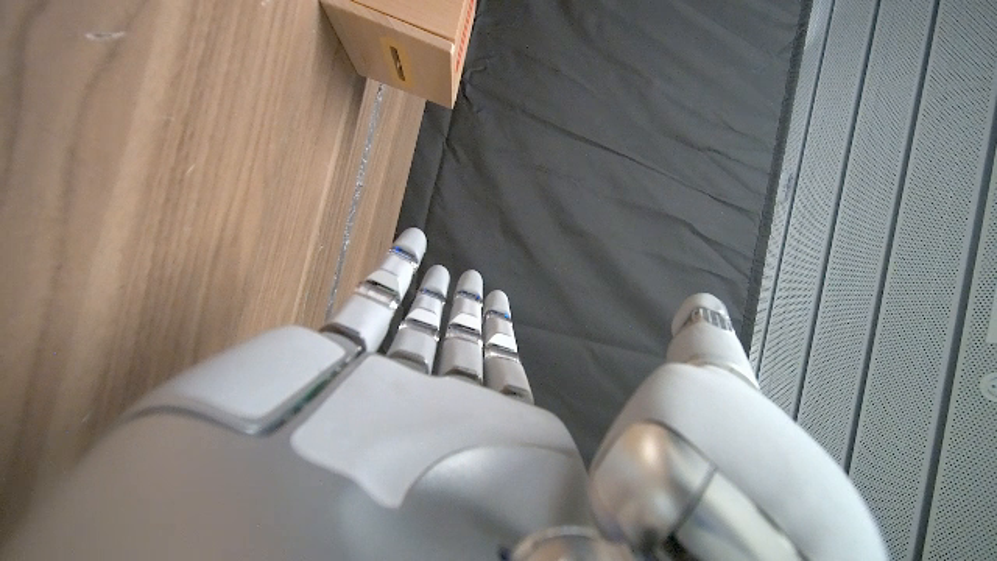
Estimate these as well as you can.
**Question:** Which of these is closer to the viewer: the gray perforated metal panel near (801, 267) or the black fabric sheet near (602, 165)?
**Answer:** black fabric sheet

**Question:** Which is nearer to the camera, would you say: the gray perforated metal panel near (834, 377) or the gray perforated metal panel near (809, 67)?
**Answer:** gray perforated metal panel near (834, 377)

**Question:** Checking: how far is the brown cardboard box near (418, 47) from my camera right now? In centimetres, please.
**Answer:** 24.7

